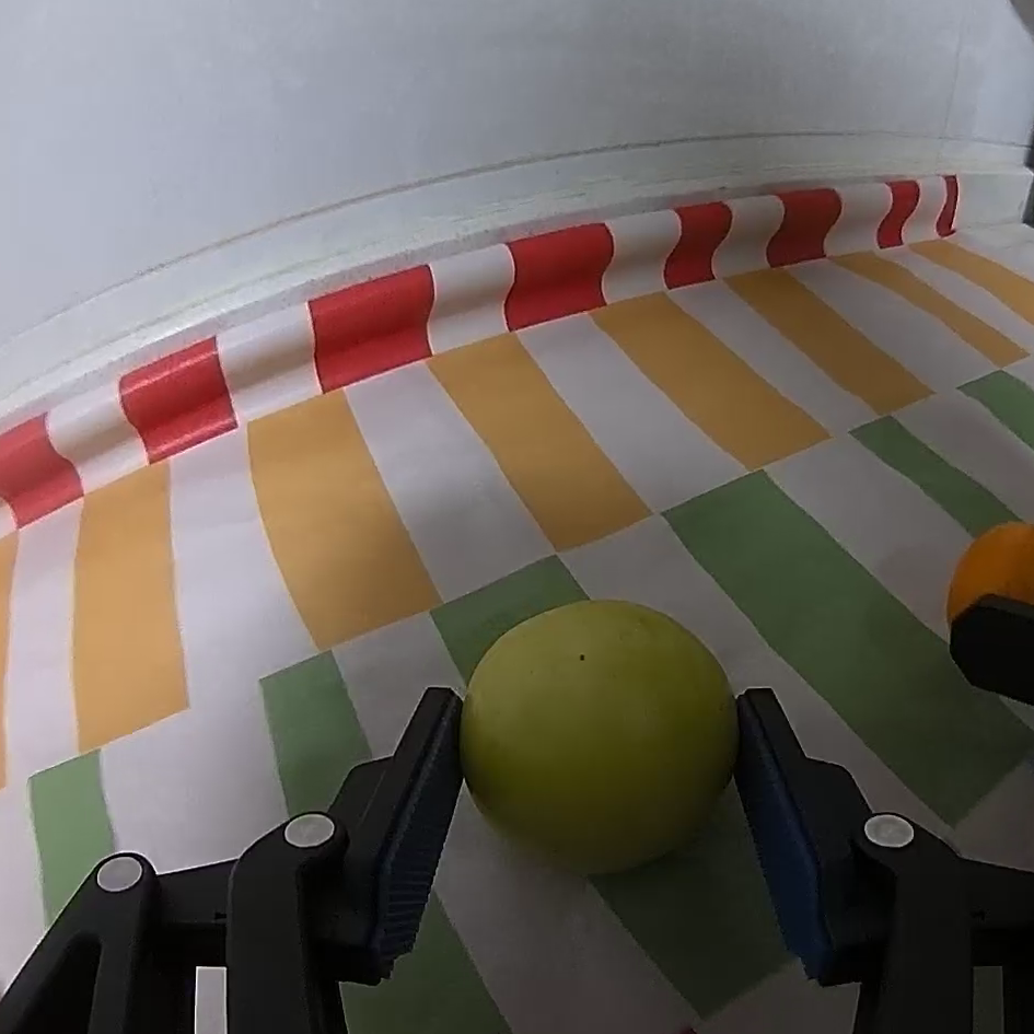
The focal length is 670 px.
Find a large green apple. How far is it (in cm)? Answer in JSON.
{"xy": [595, 724], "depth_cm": 9.8}
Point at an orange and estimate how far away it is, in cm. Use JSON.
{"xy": [1021, 561], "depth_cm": 11.8}
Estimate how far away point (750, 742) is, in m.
0.105
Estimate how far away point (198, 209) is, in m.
0.178
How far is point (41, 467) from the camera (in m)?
0.174
